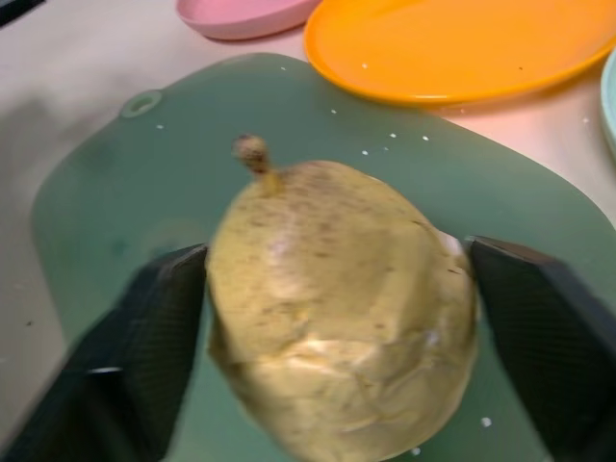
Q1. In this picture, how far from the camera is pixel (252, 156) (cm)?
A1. Close to 7.4 cm.

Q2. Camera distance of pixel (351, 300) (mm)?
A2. It's roughly 69 mm from the lens.

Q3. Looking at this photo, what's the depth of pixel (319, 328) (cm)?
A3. Approximately 6.8 cm.

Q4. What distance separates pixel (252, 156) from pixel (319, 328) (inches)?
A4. My estimate is 1.4 in.

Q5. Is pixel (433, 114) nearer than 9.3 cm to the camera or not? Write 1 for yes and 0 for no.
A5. 0

